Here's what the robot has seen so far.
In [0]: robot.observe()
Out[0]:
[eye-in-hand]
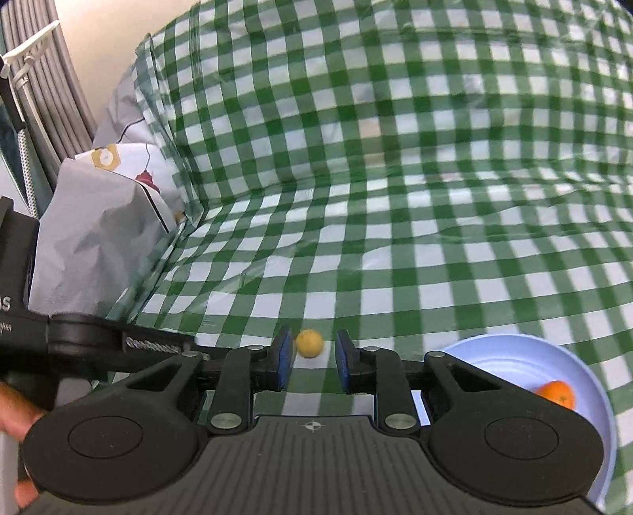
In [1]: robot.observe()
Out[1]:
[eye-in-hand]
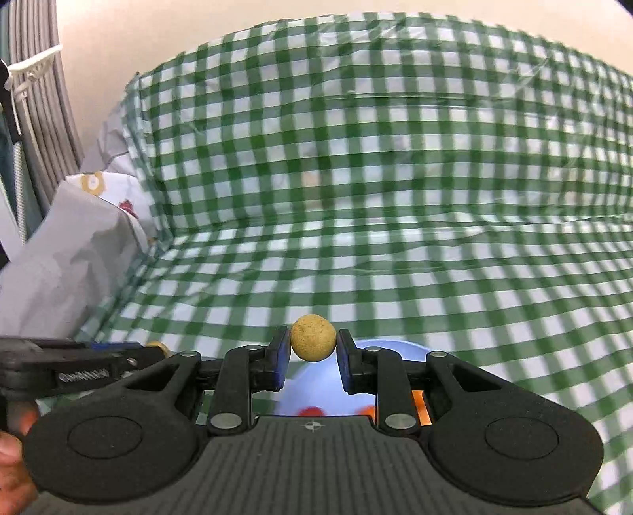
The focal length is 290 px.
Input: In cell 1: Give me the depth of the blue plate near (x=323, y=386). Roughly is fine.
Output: That's 0.31 m.
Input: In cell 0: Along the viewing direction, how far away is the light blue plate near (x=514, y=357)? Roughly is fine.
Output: 0.20 m.
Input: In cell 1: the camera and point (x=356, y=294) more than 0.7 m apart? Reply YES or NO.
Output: NO
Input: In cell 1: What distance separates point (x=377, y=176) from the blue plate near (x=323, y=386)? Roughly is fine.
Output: Somewhere around 0.41 m.
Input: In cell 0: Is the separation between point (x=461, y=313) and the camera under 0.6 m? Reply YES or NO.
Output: YES
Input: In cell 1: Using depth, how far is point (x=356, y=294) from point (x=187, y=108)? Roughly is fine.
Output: Around 0.51 m, point to point.
